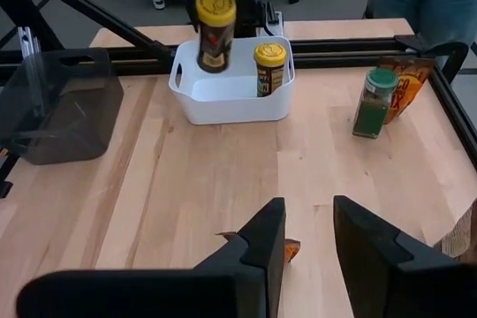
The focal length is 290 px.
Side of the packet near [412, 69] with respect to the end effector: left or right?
The answer is right.
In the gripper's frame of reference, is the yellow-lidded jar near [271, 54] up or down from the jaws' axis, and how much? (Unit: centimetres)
The TCP, moving up or down in the gripper frame to center on the yellow-lidded jar near [271, 54], needs to go 5.3 cm up.
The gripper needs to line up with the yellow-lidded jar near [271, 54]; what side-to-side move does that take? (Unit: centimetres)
Roughly 2.3 cm left for the yellow-lidded jar near [271, 54].
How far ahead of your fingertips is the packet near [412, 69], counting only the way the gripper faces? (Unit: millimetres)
337 mm ahead.
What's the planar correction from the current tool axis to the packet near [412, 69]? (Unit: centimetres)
The in-plane displacement from the gripper axis to the packet near [412, 69] amounts to 18.2 cm right and 3.3 cm up.
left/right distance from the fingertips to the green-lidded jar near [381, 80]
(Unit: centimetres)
Should be 13.0 cm right.
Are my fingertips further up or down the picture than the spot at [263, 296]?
In the picture, the fingertips appear further up.
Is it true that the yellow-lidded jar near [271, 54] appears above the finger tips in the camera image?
Yes.
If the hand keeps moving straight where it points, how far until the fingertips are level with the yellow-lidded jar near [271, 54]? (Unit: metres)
About 0.361 m along the axis.
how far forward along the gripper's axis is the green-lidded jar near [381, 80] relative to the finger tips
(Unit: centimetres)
31.5 cm forward.
